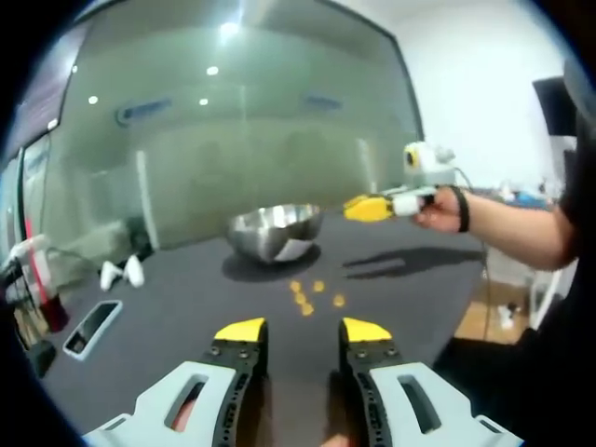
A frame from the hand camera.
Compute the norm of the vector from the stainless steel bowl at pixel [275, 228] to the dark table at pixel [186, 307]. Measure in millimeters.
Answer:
187 millimeters
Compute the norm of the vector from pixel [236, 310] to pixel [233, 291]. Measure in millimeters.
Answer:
56 millimeters
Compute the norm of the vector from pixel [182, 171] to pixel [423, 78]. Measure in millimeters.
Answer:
1803 millimeters
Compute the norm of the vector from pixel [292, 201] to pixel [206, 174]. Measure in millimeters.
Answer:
383 millimeters
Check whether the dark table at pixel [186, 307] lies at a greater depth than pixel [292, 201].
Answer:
no
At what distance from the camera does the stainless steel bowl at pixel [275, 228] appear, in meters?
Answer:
0.292 meters
